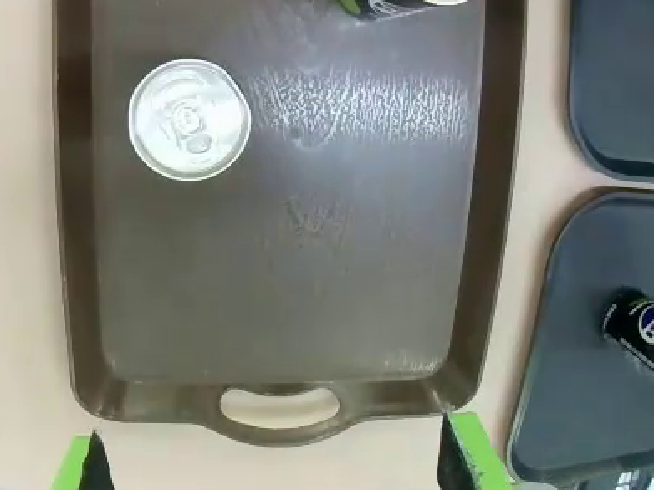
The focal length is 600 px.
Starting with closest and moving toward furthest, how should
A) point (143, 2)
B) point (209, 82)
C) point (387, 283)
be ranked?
point (209, 82)
point (143, 2)
point (387, 283)

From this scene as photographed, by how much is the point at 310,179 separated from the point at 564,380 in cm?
27.7

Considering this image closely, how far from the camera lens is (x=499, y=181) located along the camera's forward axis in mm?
392

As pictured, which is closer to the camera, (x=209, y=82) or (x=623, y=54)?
(x=209, y=82)

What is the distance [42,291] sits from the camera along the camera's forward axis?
1.226ft

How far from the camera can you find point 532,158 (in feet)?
1.35

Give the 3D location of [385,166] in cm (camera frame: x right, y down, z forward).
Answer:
(3.9, -5.1, 39.0)

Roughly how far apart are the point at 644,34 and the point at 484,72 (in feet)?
0.47

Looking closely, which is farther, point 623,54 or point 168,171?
point 623,54

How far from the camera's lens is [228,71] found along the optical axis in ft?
1.16

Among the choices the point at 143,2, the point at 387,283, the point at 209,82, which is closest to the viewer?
the point at 209,82

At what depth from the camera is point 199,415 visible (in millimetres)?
403

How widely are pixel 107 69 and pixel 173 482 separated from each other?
311 millimetres

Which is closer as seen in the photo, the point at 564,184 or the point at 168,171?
the point at 168,171

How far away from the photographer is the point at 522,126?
1.319 ft

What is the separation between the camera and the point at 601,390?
489 mm

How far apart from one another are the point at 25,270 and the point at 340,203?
0.703 feet

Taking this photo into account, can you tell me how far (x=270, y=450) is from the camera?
441 mm

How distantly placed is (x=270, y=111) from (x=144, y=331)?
0.557 feet

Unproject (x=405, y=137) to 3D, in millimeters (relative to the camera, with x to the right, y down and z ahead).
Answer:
(52, -70, 387)

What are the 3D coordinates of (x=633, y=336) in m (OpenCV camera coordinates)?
(0.234, 0.066, 0.417)

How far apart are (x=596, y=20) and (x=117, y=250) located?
36.9 cm

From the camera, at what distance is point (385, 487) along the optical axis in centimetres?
47.5
